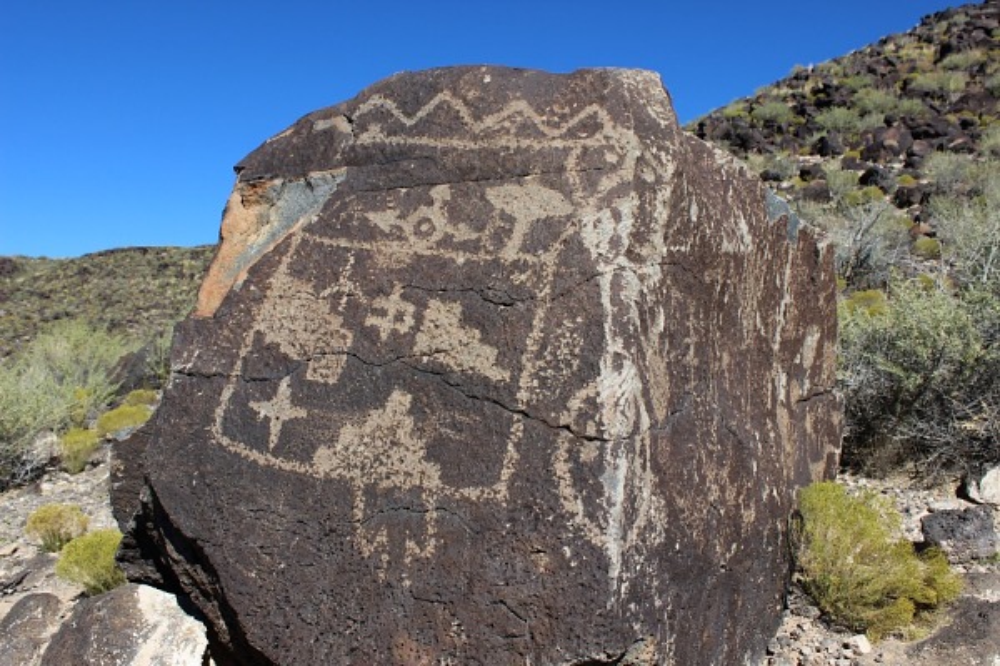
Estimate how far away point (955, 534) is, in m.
4.207
